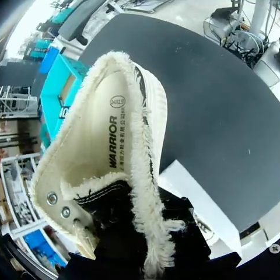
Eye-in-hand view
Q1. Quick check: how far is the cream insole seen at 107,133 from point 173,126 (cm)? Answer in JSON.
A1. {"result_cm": 27.9}

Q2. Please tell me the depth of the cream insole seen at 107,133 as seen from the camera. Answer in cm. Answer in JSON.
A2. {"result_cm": 10.2}

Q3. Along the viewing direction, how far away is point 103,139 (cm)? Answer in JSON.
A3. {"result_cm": 10.3}

